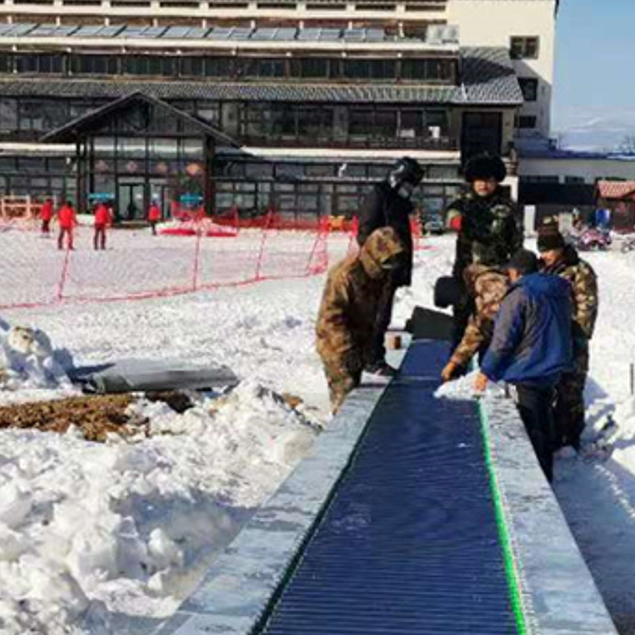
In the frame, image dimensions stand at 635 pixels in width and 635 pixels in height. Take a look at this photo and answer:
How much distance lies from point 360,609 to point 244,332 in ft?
46.4

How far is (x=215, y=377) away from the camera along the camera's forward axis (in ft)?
42.4

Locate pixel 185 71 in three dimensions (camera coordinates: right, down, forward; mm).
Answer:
(-6345, -11700, 65982)

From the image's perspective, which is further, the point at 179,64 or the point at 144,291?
the point at 179,64

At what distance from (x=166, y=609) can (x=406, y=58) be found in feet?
201

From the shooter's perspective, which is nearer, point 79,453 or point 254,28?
point 79,453

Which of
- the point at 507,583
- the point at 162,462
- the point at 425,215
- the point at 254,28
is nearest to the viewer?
the point at 507,583

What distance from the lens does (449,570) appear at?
5553mm

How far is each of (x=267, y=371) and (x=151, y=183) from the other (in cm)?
4266

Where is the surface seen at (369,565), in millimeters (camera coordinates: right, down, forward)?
(214, 1021, 5647)

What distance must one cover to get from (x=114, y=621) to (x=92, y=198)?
51.4 meters

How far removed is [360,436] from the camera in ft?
28.4

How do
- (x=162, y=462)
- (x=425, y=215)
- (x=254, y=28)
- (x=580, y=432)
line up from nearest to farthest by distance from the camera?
1. (x=162, y=462)
2. (x=580, y=432)
3. (x=425, y=215)
4. (x=254, y=28)

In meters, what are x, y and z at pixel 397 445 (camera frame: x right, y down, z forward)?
(0.48, 0.79, 8.42)

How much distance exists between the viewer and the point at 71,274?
98.1 feet

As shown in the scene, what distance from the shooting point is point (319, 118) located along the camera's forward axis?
205 ft

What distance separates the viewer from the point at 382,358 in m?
11.7

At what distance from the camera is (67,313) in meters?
21.6

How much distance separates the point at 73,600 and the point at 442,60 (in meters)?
61.7

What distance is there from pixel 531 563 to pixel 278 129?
57411mm

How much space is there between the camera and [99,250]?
38413 millimetres

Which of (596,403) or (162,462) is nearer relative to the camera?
(162,462)

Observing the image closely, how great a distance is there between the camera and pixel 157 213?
2195 inches
